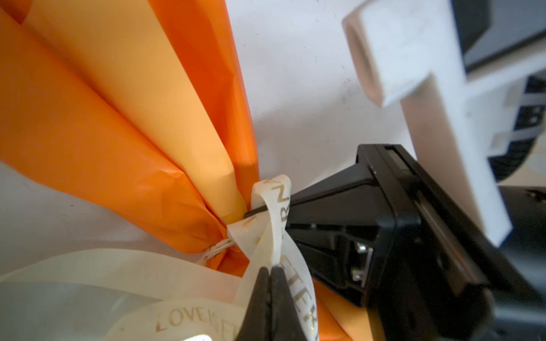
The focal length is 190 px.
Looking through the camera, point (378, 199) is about nine centimetres away.
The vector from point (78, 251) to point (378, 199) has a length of eighteen centimetres.
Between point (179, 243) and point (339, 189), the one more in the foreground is point (339, 189).
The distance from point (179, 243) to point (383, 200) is fourteen centimetres.
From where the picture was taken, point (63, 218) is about twelve centimetres away.
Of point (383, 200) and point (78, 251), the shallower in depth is point (383, 200).
